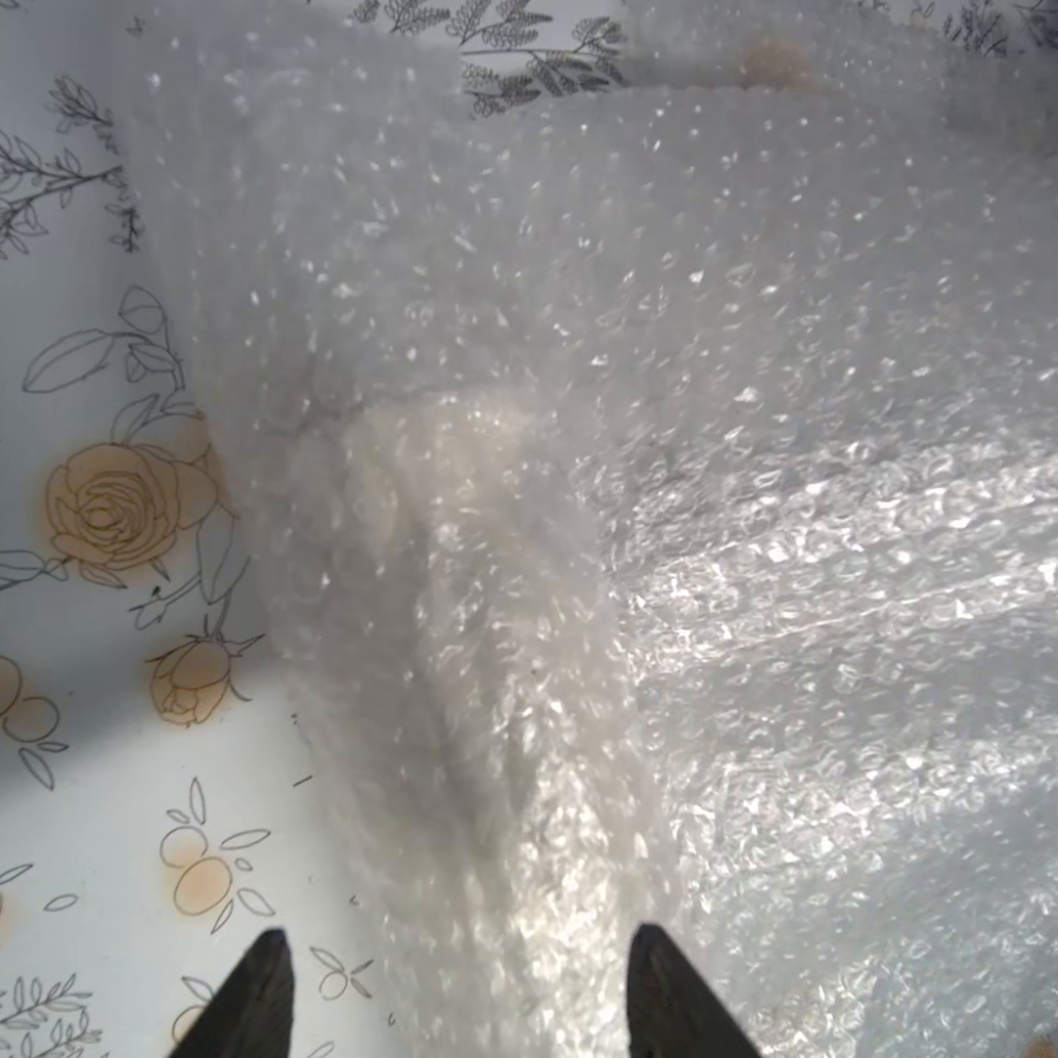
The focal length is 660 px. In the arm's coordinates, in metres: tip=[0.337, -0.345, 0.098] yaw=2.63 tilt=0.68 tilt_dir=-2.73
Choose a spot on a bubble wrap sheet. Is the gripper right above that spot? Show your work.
Bubble wrap sheet: pixel (804, 474)
Going straight down, the gripper lands at: (316, 818)
Offset right in the picture ≈ 0.091 m
Offset up in the picture ≈ 0.075 m
Picture right, in the arm's axes = (cos(yaw), sin(yaw)) = (cos(2.63), sin(2.63)) = (-0.872, 0.490)
Picture up, in the arm's axes = (-sin(yaw), cos(yaw)) = (-0.490, -0.872)
Move = offset right × picture right + offset up × picture up = 0.091 × (-0.872, 0.490) + 0.075 × (-0.490, -0.872) = (-0.116, -0.021) m
New position = tip + move = (0.337, -0.345) + (-0.116, -0.021) = (0.221, -0.366) m
Distance to move = √((-0.116)² + (-0.021)²) = 0.118 m
Lined up (within 0.02 m)? 0.118 ≥ 0.02, so no
